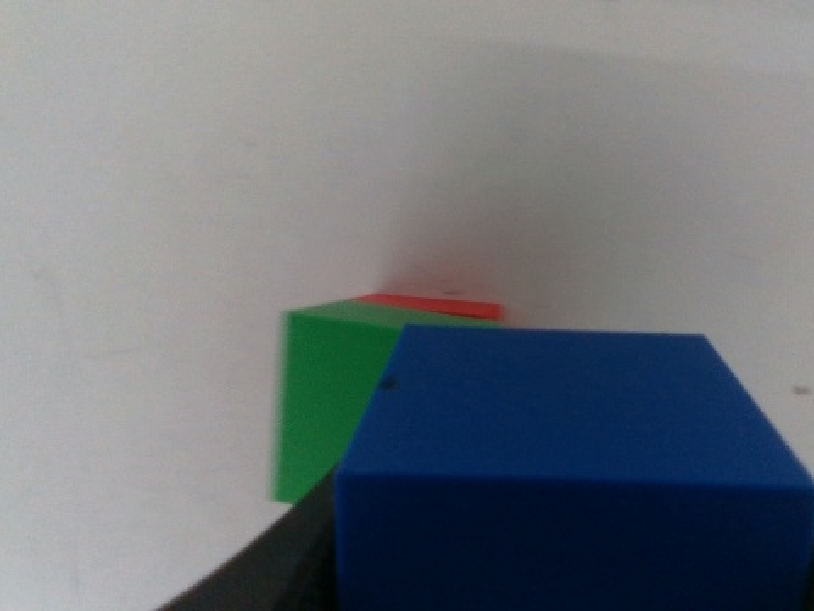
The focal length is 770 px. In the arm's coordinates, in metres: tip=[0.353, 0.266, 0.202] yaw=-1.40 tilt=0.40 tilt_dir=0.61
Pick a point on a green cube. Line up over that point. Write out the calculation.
Green cube: at (341, 336)
Spot straight below the gripper: (551, 508)
Error right in the image ≈ -0.054 m
Error up in the image ≈ 0.024 m
Image right, in the arm's axes = (cos(yaw), sin(yaw)) = (cos(-1.40), sin(-1.40)) = (0.170, -0.985)
Image up, in the arm's axes = (-sin(yaw), cos(yaw)) = (0.985, 0.170)
Move = error right × image right + error up × image up = -0.054 × (0.170, -0.985) + 0.024 × (0.985, 0.170) = (0.014, 0.057) m
Goal = tip + move = (0.353, 0.266) + (0.014, 0.057) = (0.367, 0.323) m
Length of the move = √(0.014² + 0.057²) = 0.059 m
Already lined up (within 0.02 m)? 0.059 ≥ 0.02, so no
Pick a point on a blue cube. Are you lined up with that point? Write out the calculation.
Blue cube: at (574, 476)
Spot straight below the gripper: (551, 508)
Error right in the image ≈ 0.006 m
Error up in the image ≈ 0.012 m
Image right, in the arm's axes = (cos(yaw), sin(yaw)) = (cos(-1.40), sin(-1.40)) = (0.170, -0.985)
Image up, in the arm's axes = (-sin(yaw), cos(yaw)) = (0.985, 0.170)
Move = error right × image right + error up × image up = 0.006 × (0.170, -0.985) + 0.012 × (0.985, 0.170) = (0.013, -0.004) m
Goal = tip + move = (0.353, 0.266) + (0.013, -0.004) = (0.366, 0.262) m
Length of the move = √(0.013² + (-0.004)²) = 0.014 m
Lined up (within 0.02 m)? 0.014 < 0.02, so yes
